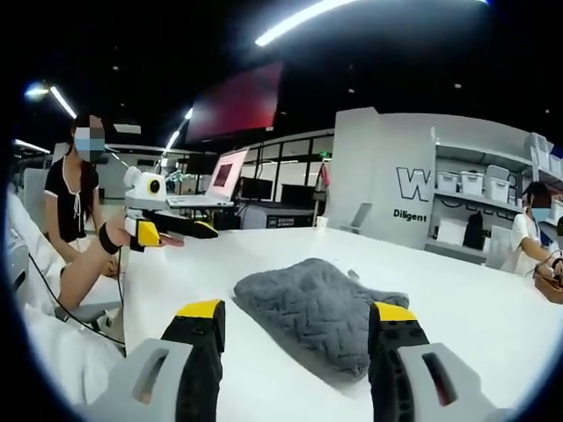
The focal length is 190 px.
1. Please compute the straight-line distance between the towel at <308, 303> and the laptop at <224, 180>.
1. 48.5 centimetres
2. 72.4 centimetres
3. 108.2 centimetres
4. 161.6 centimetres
2. 72.4 centimetres
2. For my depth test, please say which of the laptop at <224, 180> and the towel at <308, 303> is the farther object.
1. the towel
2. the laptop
2. the laptop
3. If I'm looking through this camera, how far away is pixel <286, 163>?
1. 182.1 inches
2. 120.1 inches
1. 182.1 inches
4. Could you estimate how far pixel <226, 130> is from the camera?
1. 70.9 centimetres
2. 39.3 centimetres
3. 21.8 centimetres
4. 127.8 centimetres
1. 70.9 centimetres
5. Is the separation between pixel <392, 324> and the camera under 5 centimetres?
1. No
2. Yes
1. No
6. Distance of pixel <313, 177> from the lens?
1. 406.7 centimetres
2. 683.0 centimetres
1. 406.7 centimetres
